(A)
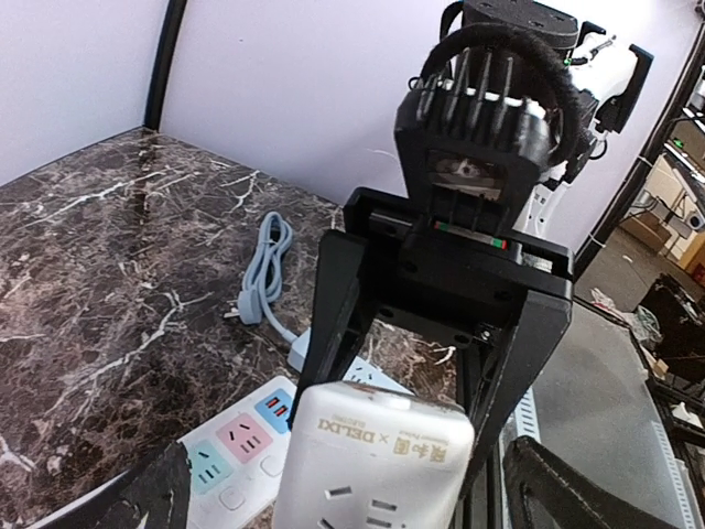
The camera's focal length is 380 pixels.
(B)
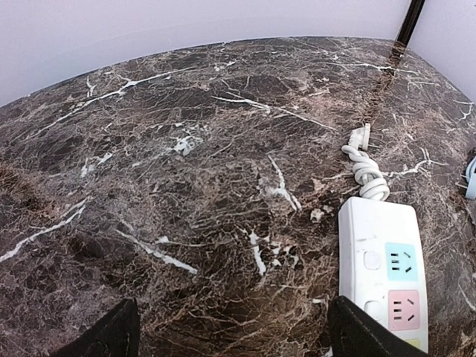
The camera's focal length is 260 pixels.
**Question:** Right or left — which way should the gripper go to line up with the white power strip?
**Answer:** right

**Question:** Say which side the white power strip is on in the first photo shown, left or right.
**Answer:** left

